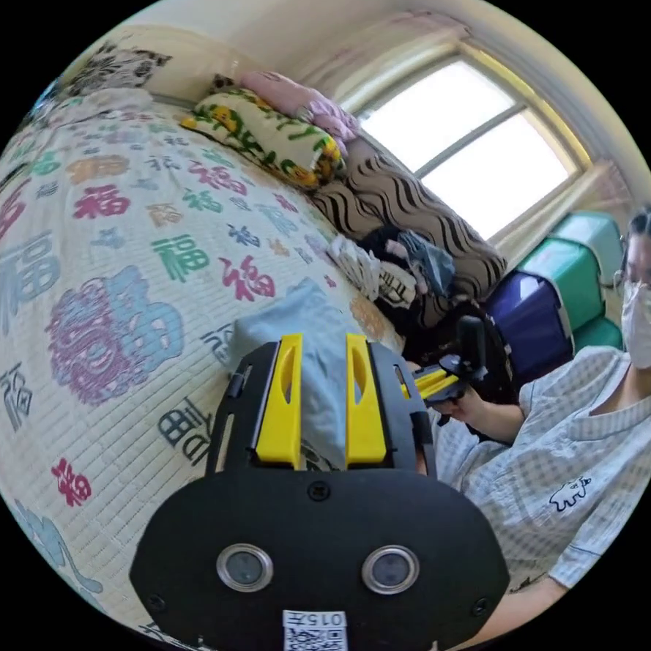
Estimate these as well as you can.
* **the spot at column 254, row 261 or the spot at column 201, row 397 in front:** spot at column 201, row 397
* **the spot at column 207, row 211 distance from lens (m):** 0.451
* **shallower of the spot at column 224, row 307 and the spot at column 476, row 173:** spot at column 224, row 307
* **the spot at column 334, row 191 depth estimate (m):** 1.192
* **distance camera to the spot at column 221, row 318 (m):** 0.343
